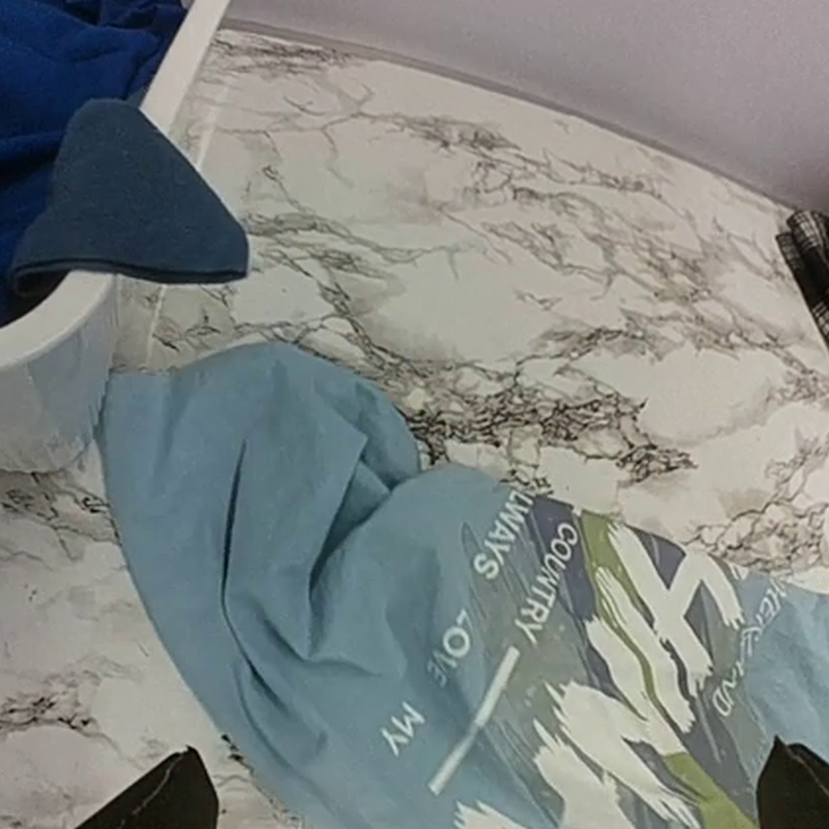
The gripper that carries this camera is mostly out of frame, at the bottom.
**In the end effector's frame, what is the left/right and up/down move toward the cloth at [128, 211]?**
3.7 inches left / 3.2 inches up

**how far forward along the approach axis is the cloth at [128, 211] relative to the finger tips**
about 4.0 inches

